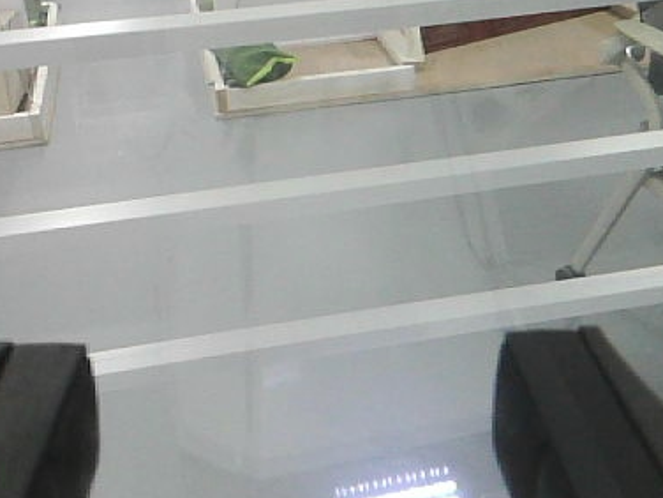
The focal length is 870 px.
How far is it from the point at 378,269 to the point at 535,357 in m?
0.293

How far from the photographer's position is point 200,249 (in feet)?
1.157

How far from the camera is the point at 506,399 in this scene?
0.109 m

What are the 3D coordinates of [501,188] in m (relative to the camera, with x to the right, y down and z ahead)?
(0.073, -0.026, 0.375)

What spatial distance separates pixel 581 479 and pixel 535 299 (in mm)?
283

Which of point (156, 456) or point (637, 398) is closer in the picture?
point (637, 398)

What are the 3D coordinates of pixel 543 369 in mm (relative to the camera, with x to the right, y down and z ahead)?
(25, 14, 105)

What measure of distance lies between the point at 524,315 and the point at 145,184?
167 millimetres

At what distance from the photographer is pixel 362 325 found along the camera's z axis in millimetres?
401

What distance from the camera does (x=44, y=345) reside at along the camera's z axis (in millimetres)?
108

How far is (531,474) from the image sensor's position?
10.2 cm

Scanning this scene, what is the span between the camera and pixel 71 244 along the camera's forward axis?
324mm

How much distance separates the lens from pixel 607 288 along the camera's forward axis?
14.88 inches

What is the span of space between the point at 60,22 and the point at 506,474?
27.8cm

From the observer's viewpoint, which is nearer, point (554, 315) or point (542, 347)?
point (542, 347)

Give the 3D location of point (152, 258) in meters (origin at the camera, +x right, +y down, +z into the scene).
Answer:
(-0.071, 0.004, 0.343)

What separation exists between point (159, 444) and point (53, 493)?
32.8 cm

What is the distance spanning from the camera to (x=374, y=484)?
0.515m

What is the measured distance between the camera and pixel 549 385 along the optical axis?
10.2 cm

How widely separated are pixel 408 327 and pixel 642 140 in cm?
12.9
